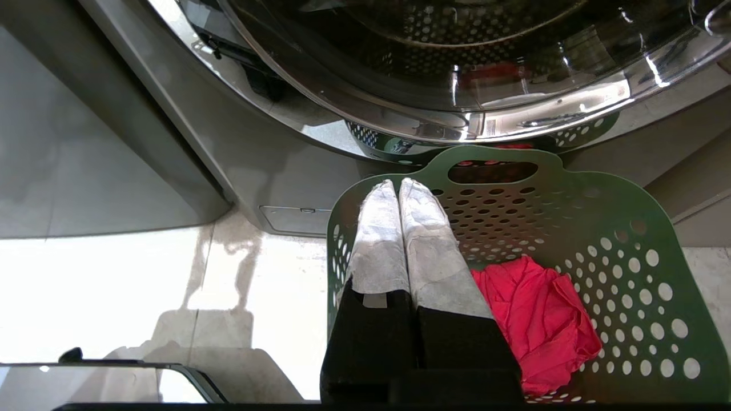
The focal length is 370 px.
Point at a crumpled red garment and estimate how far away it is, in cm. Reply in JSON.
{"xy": [537, 319], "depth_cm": 54.6}
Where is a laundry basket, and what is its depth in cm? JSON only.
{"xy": [571, 228], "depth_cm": 50.4}
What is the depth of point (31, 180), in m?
0.559
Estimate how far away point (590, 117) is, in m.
0.378
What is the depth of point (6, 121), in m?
0.446
